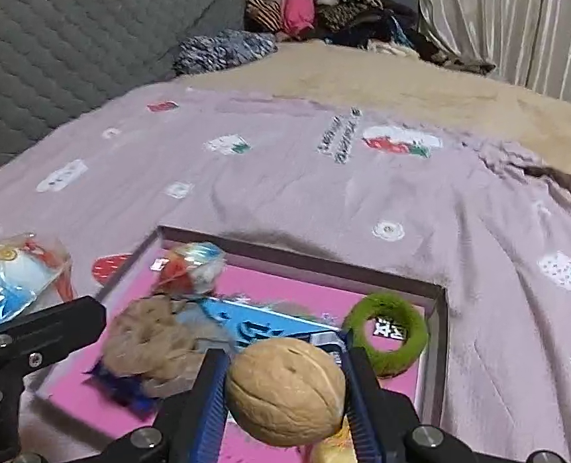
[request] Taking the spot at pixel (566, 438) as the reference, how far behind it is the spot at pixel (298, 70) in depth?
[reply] roughly 0.903 m
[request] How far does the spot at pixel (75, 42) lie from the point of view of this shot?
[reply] roughly 0.794 m
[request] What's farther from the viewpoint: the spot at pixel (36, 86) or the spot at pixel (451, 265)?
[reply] the spot at pixel (36, 86)
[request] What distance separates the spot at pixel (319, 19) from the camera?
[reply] roughly 1.610 m
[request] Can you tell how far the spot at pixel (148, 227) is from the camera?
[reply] roughly 0.469 m
